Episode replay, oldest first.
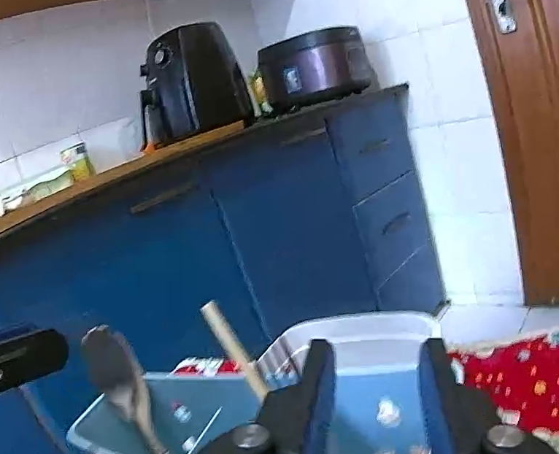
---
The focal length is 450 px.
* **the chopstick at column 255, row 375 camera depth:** 170 mm
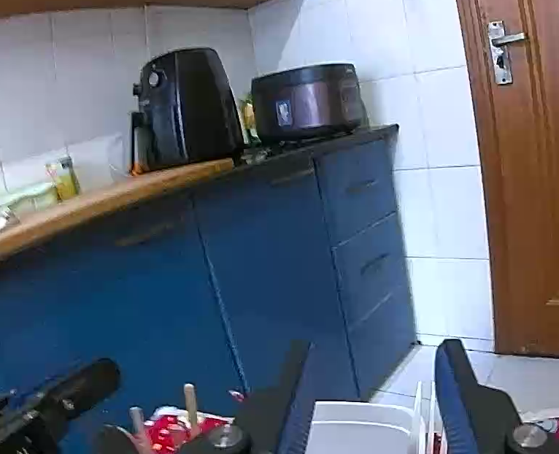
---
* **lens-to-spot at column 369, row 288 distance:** 1273 mm
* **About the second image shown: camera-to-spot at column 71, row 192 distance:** 1045 mm
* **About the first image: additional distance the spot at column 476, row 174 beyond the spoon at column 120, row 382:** 1037 mm
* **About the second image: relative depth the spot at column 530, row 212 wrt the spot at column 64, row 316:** 503 mm
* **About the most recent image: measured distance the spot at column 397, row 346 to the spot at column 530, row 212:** 619 mm
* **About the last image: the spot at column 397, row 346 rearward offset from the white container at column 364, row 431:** 1086 mm
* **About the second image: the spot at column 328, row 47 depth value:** 1413 mm
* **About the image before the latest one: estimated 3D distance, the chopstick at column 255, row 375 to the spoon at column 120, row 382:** 107 mm
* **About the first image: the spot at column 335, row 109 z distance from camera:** 1082 mm
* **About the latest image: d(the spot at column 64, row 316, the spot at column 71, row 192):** 517 mm
